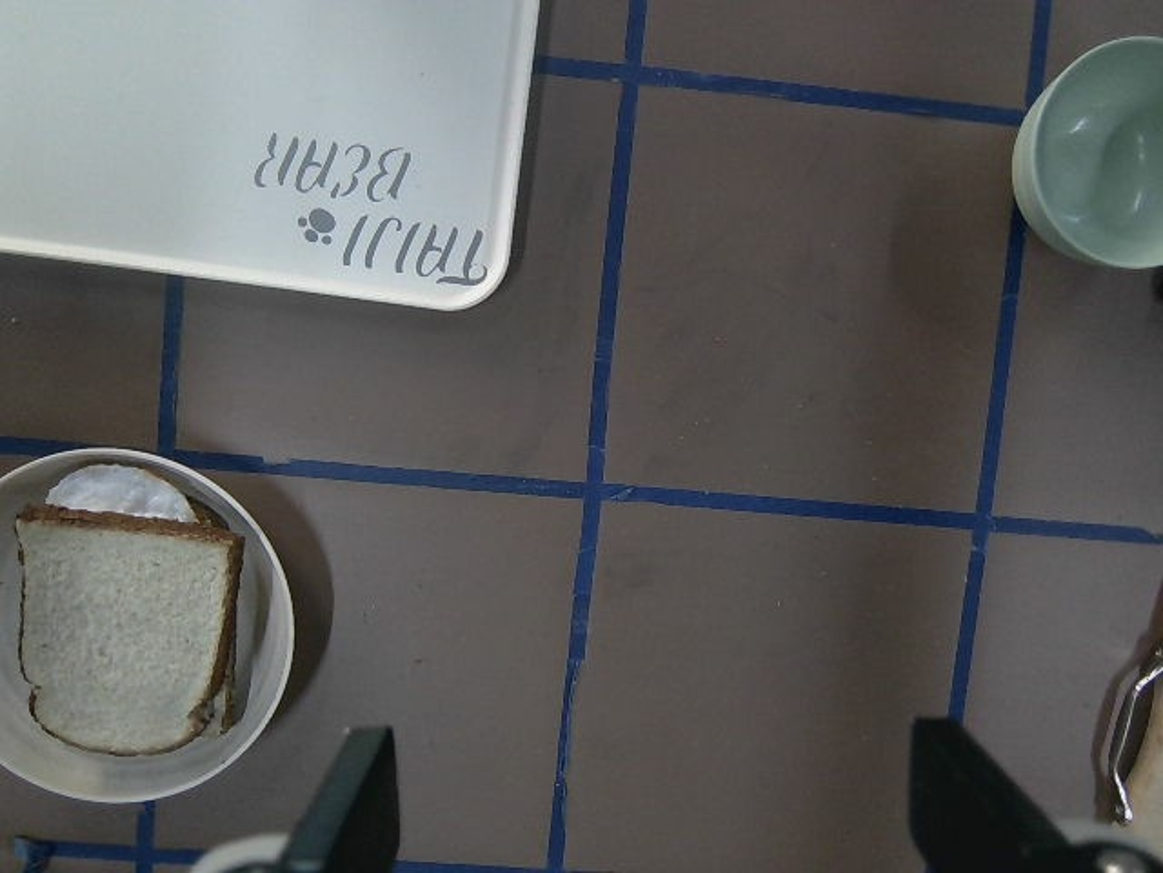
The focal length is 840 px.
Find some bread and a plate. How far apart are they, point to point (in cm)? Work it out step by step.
Bread: at (124, 628), depth ≈ 45.5 cm
Plate: at (275, 639), depth ≈ 49.0 cm
Offset across the image ≈ 7.1 cm
Depth offset = 49.0 - 45.5 = 3.5 cm
Distance = √(offset across the image² + depth offset²) = √(7.1² + 3.5²) = 7.9 cm
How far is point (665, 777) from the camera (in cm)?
51.7
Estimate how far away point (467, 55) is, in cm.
47.1
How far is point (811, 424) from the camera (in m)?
0.503
